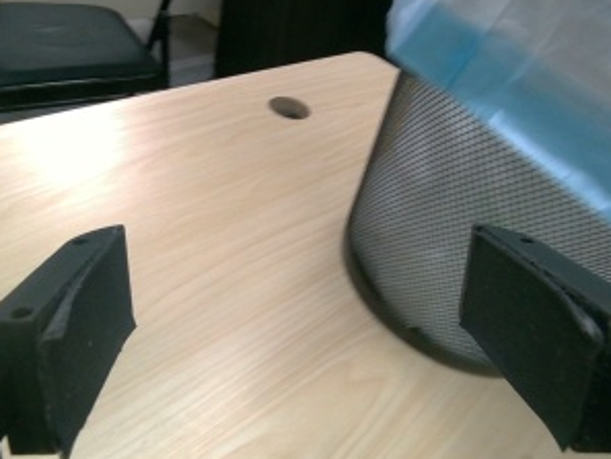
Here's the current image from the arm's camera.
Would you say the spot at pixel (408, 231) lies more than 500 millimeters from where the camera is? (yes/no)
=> No
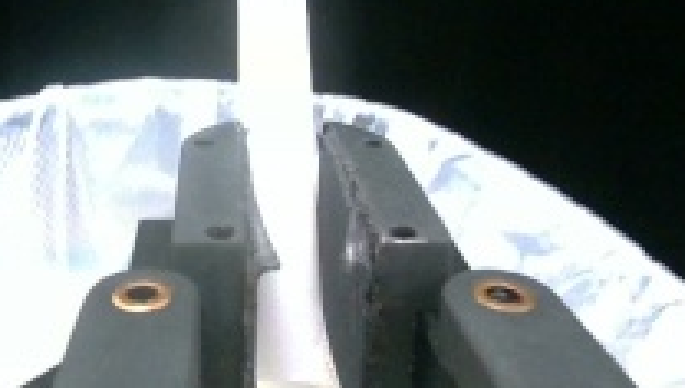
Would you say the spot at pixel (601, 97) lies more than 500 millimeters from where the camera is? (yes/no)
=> Yes
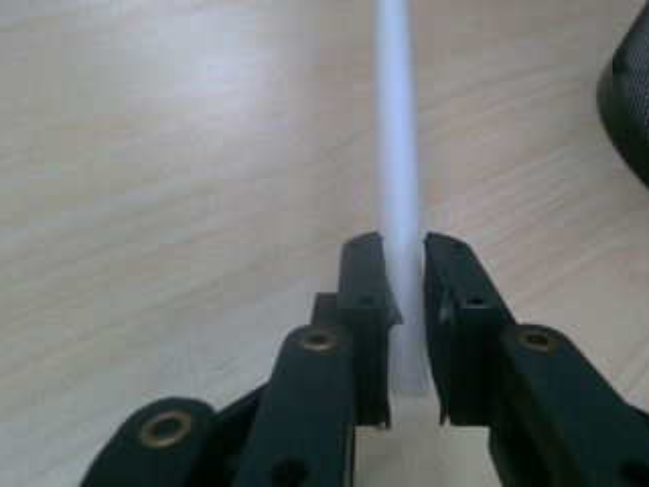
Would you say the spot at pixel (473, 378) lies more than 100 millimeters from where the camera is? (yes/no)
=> No
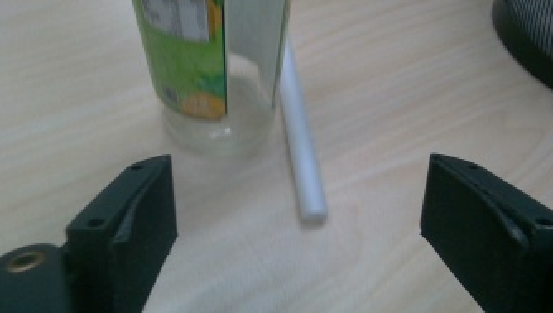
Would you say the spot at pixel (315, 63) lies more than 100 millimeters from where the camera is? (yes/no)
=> Yes
